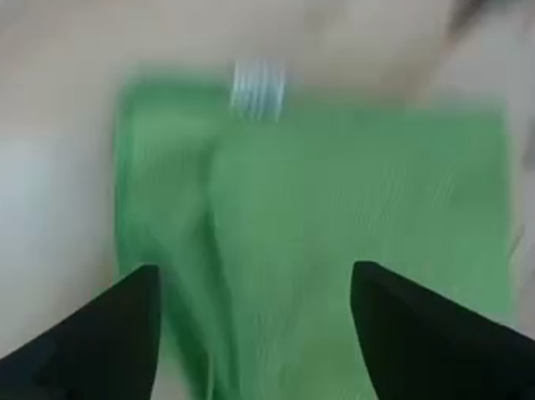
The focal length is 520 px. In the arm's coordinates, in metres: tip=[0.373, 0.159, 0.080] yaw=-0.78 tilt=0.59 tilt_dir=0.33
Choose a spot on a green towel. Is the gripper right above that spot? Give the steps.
Green towel: at (262, 200)
Where the gripper would land: (190, 287)
Offset right in the picture ≈ 0.023 m
Offset up in the picture ≈ 0.029 m
Picture right, in the arm's axes = (cos(yaw), sin(yaw)) = (cos(-0.78), sin(-0.78)) = (0.711, -0.703)
Picture up, in the arm's axes = (-sin(yaw), cos(yaw)) = (0.703, 0.711)
Move = offset right · picture right + offset up · picture up = 0.023 · (0.711, -0.703) + 0.029 · (0.703, 0.711) = (0.037, 0.004) m
Goal = tip + move = (0.373, 0.159) + (0.037, 0.004) = (0.410, 0.163) m
Distance to move = √(0.037² + 0.004²) = 0.037 m
Lined up (within 0.02 m)? 0.037 ≥ 0.02, so no
